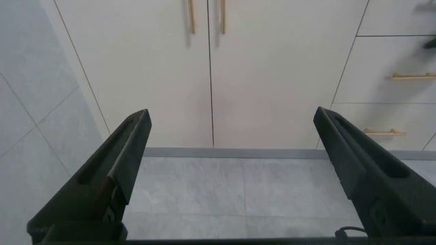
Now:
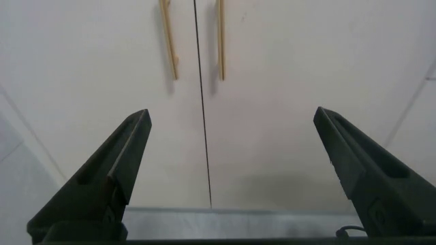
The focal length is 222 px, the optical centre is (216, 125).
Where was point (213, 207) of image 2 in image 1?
[215, 147]
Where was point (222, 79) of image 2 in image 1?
[223, 33]
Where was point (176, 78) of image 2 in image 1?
[193, 33]
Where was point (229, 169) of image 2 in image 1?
[227, 109]
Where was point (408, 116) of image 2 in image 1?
[347, 64]
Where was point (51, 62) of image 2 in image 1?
[113, 21]
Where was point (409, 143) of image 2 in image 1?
[353, 87]
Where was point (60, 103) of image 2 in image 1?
[113, 52]
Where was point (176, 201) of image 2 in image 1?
[186, 140]
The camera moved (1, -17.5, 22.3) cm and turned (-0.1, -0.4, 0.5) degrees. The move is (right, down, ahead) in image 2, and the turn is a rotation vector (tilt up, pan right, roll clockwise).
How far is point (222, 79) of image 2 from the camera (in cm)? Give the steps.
In image 1: (223, 33)
Lens distortion: small
Without the rotation = (223, 33) rotated by (0.1, 0.4, -0.5) degrees = (224, 32)
Disparity in y = 32 − 79 = -47 px
Pixels from centre = 32 − 125 = -93 px
Depth = (focal length × move down − pixels from centre × move ahead) / disparity = (222 × (-17.5) − (-93) × 22.3) / (-47) = (-3885 − (-2073.9)) / (-47) = -1811.1 / (-47) = 38.5 cm
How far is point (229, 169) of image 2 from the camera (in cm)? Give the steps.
In image 1: (227, 109)
Lens distortion: small
Without the rotation = (227, 109) rotated by (0.1, 0.4, -0.5) degrees = (228, 109)
Disparity in y = 109 − 169 = -60 px
Pixels from centre = 109 − 125 = -16 px
Depth = (focal length × move down − pixels from centre × move ahead) / disparity = (222 × (-17.5) − (-16) × 22.3) / (-60) = (-3885 − (-356.8)) / (-60) = -3528.2 / (-60) = 58.8 cm
